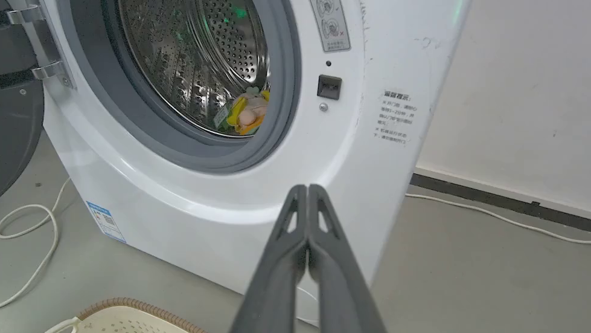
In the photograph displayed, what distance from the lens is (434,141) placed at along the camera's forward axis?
0.816 metres

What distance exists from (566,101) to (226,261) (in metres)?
0.804

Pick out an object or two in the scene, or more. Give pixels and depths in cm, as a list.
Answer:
- white wall (567, 81): 61.8 cm

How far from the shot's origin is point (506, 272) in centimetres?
66.6

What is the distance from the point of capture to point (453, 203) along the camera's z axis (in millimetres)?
839

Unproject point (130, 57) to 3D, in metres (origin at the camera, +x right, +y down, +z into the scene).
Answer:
(-0.266, -0.176, 0.482)

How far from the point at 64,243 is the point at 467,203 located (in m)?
1.072

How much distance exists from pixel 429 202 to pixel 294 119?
66.6 centimetres

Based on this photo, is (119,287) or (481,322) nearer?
(481,322)

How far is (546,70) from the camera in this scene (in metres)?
0.627

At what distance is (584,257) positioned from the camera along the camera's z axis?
68.9 centimetres

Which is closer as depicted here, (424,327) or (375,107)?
(375,107)

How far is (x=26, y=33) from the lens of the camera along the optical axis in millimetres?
396

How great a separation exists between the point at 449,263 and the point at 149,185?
67.3 cm

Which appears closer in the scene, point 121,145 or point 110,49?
point 110,49

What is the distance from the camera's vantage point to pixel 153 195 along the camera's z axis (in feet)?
1.647

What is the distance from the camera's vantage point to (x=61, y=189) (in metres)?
0.860

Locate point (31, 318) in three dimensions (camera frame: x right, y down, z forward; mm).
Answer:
(-530, 304, 568)
